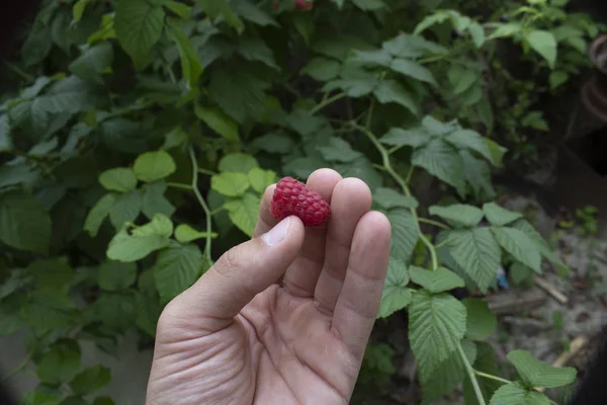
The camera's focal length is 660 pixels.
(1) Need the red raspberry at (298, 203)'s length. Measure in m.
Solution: 0.023
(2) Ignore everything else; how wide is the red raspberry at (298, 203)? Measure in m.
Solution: 0.016
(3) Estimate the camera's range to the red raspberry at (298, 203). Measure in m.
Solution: 0.250
